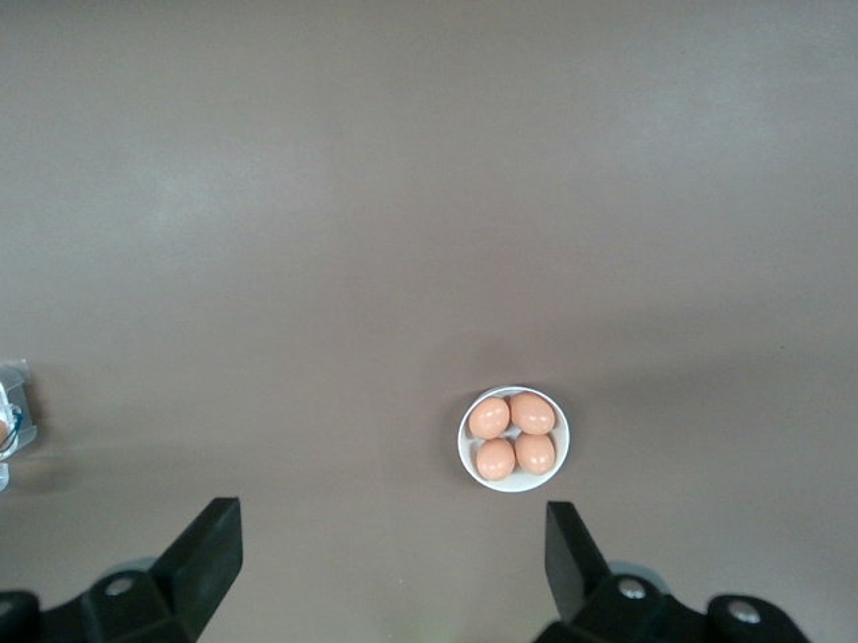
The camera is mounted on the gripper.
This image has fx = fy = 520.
Query: Along the direction of approach, how far does the orange-brown egg at x=534, y=449 lie ahead of the tips?
1: 3.4 in
2: 14.5 in
3: 7.0 in
4: 1.7 in
Result: 2
Query: how far till the fingertips are even with the white bowl at x=519, y=481
1: 24.5 in
2: 9.2 in
3: 15.0 in
4: 5.6 in
Result: 3
Query: Gripper needs to go left or right to reach the white bowl at x=519, y=481?
1: right
2: left
Result: 1
